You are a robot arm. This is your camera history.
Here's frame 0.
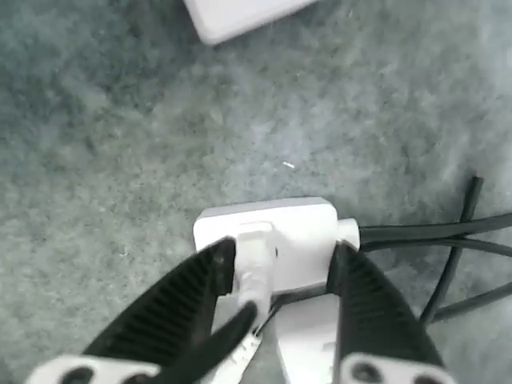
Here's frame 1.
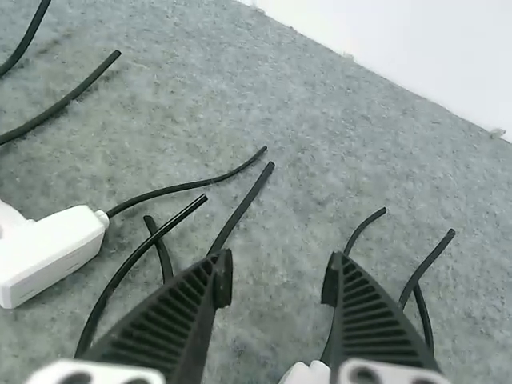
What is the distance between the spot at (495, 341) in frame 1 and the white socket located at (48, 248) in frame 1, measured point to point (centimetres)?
28 cm
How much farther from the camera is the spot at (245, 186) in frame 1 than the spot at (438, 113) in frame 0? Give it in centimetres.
13 cm
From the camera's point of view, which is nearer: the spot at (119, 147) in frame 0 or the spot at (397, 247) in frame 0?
The spot at (119, 147) in frame 0
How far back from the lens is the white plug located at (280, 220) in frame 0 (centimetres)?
13 cm
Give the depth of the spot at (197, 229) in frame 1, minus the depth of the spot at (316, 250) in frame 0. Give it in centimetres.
9 cm
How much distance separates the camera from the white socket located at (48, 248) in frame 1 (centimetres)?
16 cm
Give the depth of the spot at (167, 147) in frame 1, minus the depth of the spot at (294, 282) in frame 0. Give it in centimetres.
12 cm
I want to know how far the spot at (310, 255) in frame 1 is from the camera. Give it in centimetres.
24 cm
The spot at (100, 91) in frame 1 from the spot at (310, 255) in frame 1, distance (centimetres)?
19 cm
